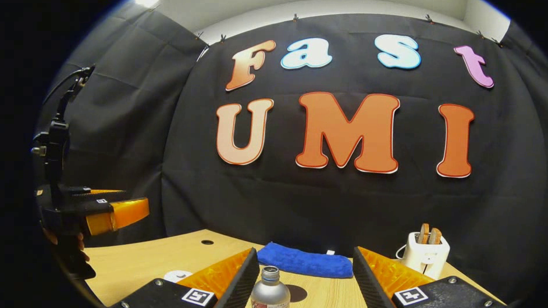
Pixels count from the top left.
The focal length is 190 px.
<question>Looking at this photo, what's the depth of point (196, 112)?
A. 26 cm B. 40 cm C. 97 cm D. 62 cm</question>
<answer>C</answer>
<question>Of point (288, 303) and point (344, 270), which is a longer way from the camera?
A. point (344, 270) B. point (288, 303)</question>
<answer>A</answer>
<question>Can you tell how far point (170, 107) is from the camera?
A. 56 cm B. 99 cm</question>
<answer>B</answer>
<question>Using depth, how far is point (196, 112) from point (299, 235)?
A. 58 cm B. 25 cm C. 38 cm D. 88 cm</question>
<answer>D</answer>
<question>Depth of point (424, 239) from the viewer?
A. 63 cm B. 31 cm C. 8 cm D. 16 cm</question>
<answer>B</answer>
